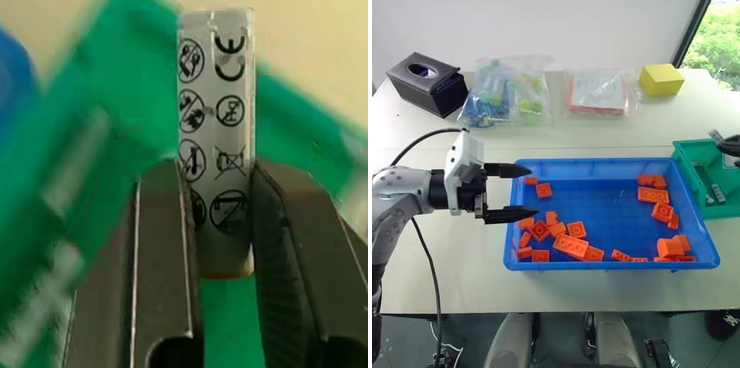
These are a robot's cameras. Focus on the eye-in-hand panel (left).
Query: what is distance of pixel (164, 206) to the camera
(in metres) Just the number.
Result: 0.08
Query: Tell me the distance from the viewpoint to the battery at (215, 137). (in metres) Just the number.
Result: 0.09
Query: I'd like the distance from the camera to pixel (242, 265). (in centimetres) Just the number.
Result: 9
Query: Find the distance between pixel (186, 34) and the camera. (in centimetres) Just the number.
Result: 9
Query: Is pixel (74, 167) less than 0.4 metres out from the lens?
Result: yes
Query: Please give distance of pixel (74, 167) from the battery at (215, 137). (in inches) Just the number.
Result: 5
